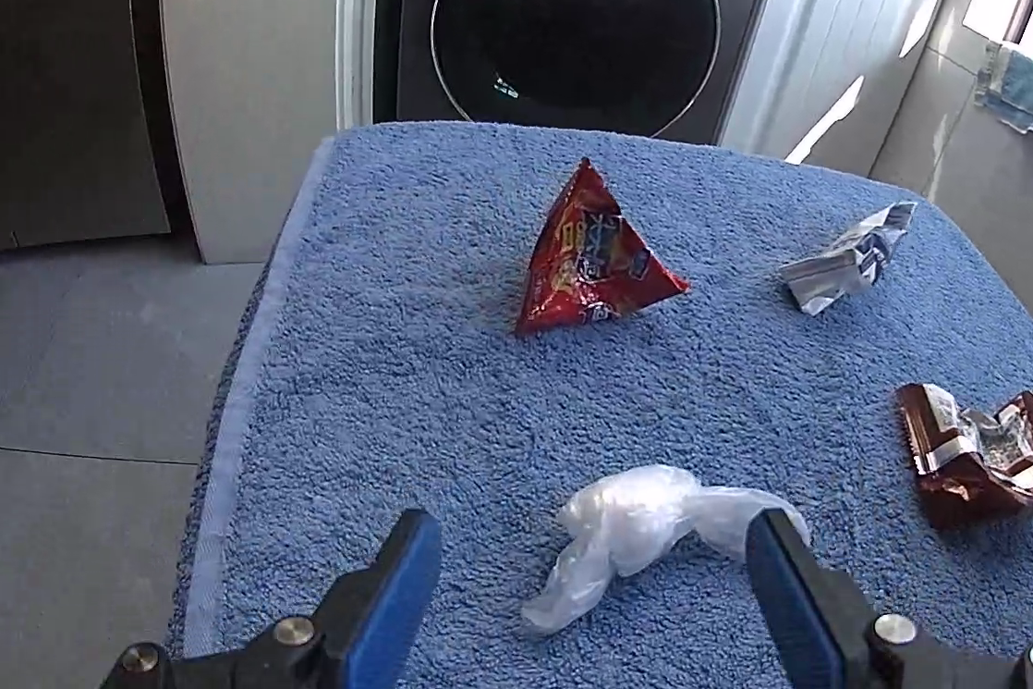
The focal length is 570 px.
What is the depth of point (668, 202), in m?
0.385
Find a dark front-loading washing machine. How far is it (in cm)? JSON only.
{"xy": [576, 22], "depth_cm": 80.4}
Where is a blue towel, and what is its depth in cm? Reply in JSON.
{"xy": [437, 411], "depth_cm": 23.0}
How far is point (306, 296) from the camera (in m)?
0.258
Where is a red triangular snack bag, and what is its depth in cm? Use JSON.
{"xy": [589, 263], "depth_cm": 27.7}
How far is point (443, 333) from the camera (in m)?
0.259
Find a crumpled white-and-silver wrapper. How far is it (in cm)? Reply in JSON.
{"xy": [853, 258], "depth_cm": 29.4}
